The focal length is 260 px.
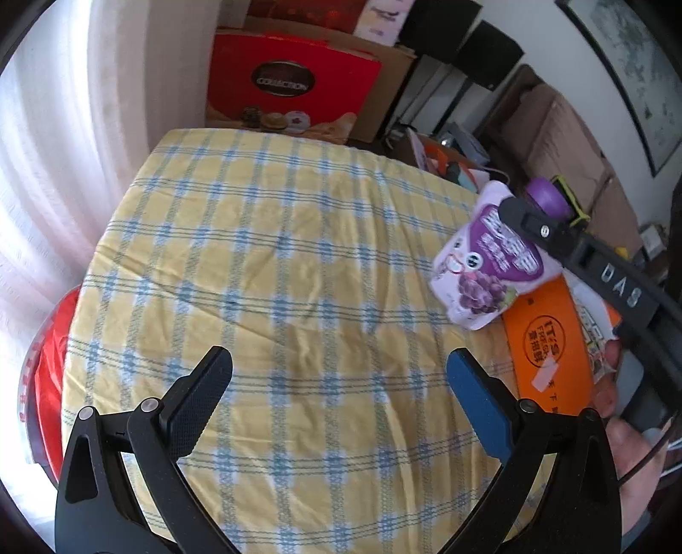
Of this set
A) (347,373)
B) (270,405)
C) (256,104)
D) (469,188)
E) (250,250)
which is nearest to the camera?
(270,405)

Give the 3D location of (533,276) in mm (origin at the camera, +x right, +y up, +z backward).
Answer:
(138, -1, -150)

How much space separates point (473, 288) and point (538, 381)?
106 mm

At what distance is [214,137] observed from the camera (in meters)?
0.210

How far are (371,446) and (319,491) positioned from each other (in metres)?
0.040

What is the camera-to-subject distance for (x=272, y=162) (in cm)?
21.2

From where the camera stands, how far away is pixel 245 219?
0.576ft

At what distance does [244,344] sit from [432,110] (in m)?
1.052

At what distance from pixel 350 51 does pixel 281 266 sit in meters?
0.442

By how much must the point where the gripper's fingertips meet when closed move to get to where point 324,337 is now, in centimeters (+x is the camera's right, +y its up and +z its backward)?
(-0.8, -0.2, -2.1)

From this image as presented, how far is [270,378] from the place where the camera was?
0.130 m

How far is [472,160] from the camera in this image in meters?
0.773

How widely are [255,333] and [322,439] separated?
0.070m

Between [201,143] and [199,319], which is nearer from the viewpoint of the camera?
[199,319]

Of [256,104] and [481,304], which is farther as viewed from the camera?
[256,104]

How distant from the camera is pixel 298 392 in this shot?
131 mm

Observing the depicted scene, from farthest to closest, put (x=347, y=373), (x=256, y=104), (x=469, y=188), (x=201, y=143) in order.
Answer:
(x=469, y=188)
(x=256, y=104)
(x=201, y=143)
(x=347, y=373)

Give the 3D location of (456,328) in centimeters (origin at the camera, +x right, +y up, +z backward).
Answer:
(9.2, -4.2, -18.8)

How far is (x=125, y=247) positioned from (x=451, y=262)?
23.0cm

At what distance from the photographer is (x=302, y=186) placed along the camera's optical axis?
0.208 meters

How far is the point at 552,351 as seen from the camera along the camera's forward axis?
151 millimetres

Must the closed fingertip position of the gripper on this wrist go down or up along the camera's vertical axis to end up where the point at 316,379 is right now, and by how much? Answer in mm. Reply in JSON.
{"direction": "down", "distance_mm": 23}

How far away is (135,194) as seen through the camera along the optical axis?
0.511 ft

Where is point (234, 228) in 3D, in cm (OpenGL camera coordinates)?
(-7.1, 3.2, -16.9)

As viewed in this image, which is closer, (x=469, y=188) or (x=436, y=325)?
(x=436, y=325)

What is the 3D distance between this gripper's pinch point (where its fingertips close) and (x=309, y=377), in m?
0.028

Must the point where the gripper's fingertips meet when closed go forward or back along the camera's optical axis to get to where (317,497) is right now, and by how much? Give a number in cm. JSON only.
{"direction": "back", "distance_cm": 2.8}
